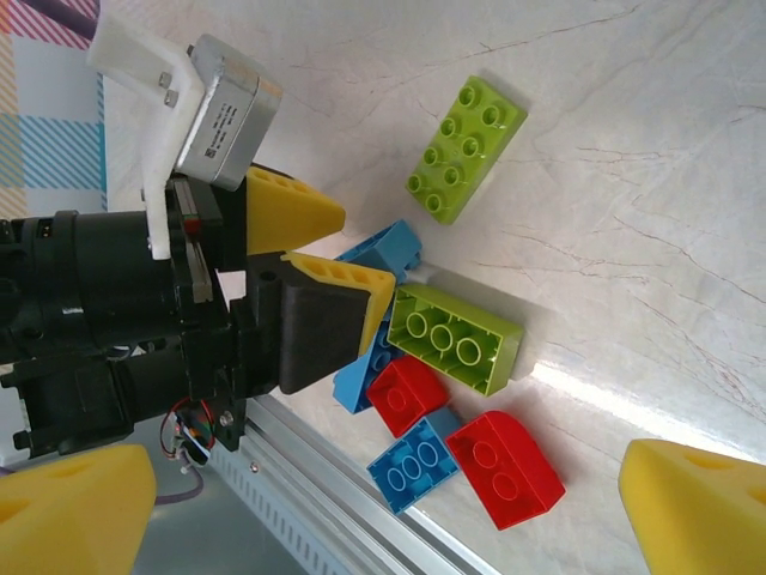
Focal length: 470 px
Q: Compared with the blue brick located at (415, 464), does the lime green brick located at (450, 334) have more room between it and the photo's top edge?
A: no
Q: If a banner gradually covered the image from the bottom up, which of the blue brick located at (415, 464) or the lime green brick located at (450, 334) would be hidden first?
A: the blue brick
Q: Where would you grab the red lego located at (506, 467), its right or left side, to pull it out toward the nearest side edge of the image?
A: right
